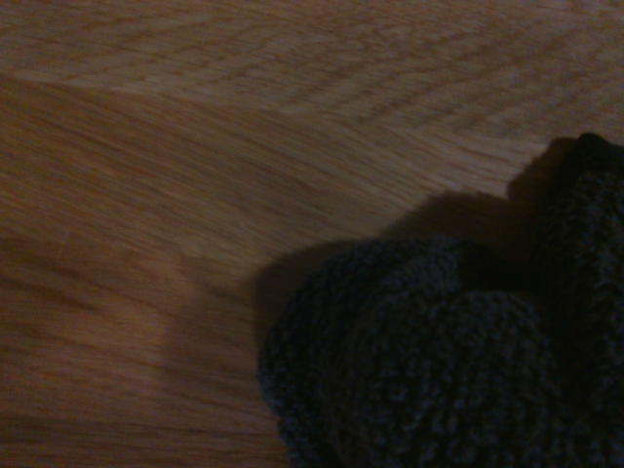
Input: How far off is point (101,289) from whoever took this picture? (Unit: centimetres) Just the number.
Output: 17.8
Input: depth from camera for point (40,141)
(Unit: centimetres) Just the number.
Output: 18.4
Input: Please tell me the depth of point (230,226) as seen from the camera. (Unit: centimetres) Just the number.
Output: 18.5
